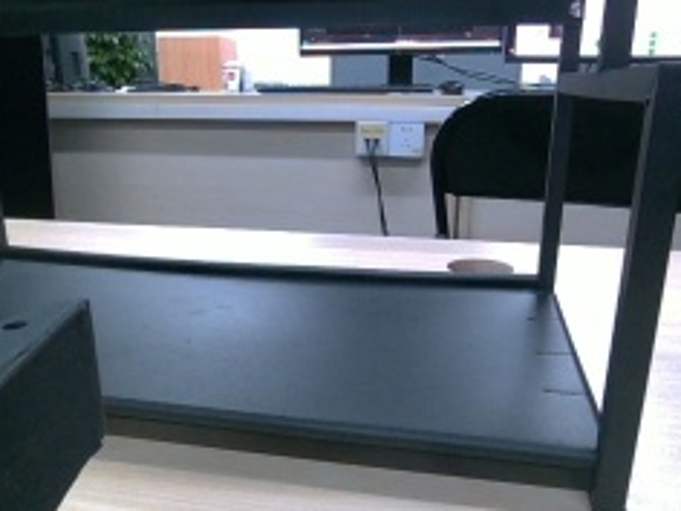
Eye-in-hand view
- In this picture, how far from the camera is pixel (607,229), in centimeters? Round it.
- 153 centimeters
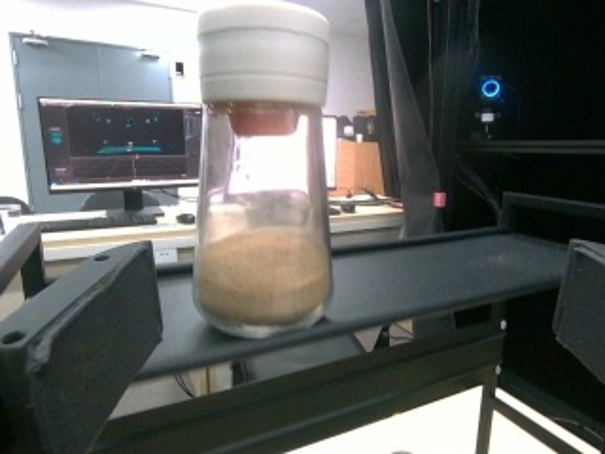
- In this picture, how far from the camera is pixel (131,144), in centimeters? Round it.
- 167 centimeters
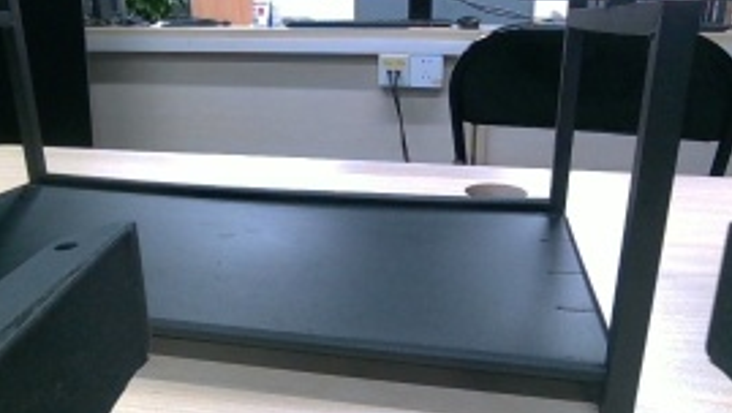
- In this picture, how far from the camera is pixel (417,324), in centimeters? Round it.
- 26 centimeters
